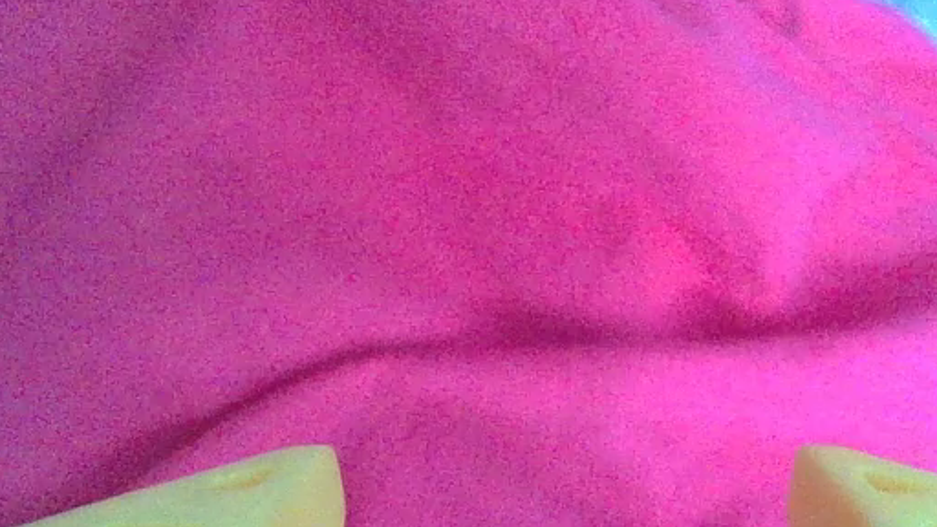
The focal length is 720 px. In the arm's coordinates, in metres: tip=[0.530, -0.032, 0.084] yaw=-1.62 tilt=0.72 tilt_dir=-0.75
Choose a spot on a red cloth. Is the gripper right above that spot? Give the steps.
Red cloth: at (445, 129)
Spot straight below the gripper: (429, 417)
Gap right in the image: about 0.004 m
Gap up in the image: about 0.057 m
Image right, in the arm's axes = (cos(yaw), sin(yaw)) = (cos(-1.62), sin(-1.62)) = (-0.049, -0.999)
Image up, in the arm's axes = (-sin(yaw), cos(yaw)) = (0.999, -0.049)
Move = gap right * image right + gap up * image up = 0.004 * (-0.049, -0.999) + 0.057 * (0.999, -0.049) = (0.057, -0.007) m
New position = tip + move = (0.530, -0.032) + (0.057, -0.007) = (0.587, -0.039) m
Distance to move = sqrt(0.057^2 + (-0.007)^2) = 0.057 m
Lined up (within 0.02 m)? 0.057 >= 0.02, so no
